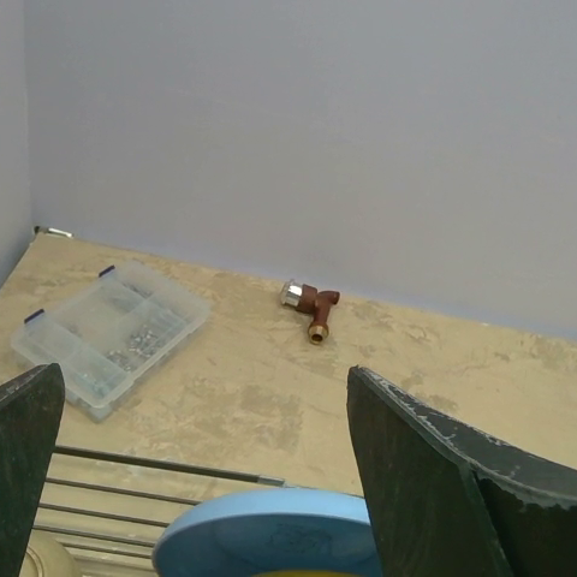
You're trying to reach the blue plate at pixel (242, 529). Move left or right?
right

Determine the axial distance between the fingertips and the blue plate. Round it.
2cm

